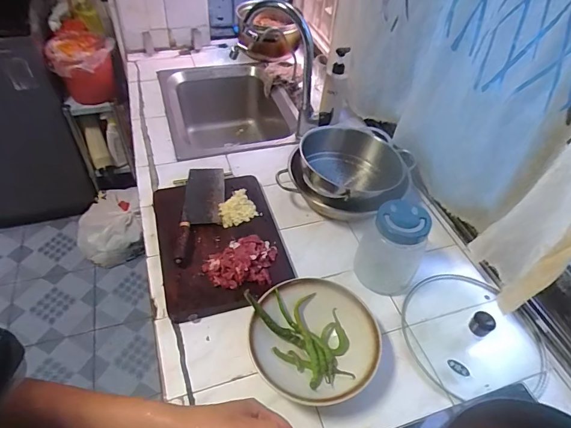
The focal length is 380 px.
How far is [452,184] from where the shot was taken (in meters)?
0.846

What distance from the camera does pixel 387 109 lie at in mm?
1050

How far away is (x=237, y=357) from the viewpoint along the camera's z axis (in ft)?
2.161

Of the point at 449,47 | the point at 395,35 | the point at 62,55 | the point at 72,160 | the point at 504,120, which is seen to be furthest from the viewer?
the point at 72,160

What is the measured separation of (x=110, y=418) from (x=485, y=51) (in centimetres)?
80.6

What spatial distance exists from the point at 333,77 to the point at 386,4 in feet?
0.732

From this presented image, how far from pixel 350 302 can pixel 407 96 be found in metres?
0.577

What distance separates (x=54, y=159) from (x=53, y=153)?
28 millimetres

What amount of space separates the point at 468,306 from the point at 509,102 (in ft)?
1.281

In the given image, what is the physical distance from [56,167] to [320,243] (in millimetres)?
1223

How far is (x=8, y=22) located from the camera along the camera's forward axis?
115.5 centimetres

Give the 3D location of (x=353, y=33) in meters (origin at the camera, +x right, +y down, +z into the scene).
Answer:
(0.188, -0.503, 1.070)

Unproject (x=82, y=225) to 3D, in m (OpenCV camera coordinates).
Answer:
(-0.805, 0.044, 1.523)

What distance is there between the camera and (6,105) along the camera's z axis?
4.385ft

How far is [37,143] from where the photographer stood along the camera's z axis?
4.781 feet

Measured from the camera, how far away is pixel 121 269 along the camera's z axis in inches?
60.52

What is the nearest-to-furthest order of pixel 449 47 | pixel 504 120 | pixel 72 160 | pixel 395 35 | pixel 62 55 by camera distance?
1. pixel 504 120
2. pixel 449 47
3. pixel 395 35
4. pixel 62 55
5. pixel 72 160

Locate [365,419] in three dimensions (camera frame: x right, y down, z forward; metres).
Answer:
(0.128, 0.328, 0.612)

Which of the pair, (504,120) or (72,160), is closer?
(504,120)

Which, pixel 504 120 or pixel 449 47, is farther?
pixel 449 47

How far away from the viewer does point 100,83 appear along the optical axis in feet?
4.303

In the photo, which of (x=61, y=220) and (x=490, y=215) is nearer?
(x=490, y=215)

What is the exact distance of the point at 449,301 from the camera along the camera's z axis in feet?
2.516
